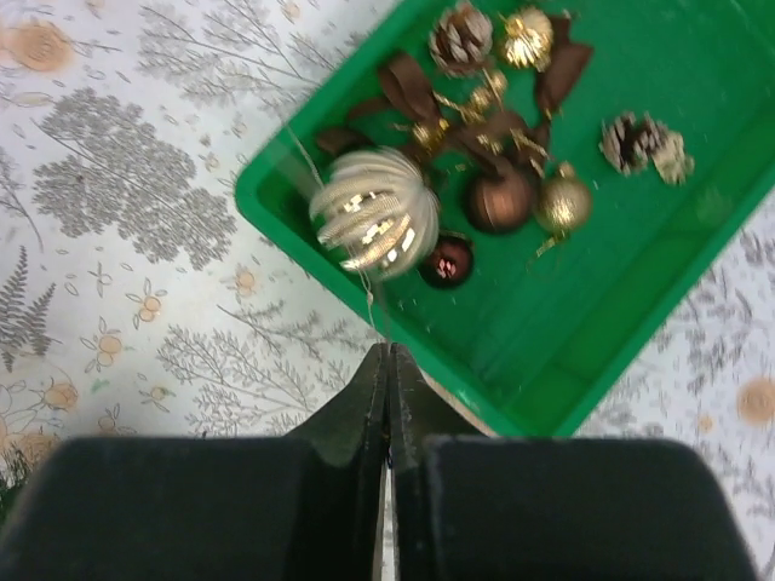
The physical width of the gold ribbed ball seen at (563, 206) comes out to 3.7 cm.
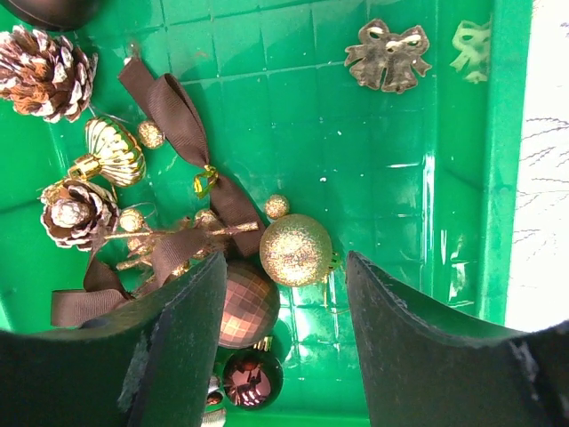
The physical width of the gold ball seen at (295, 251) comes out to 3.7 cm.
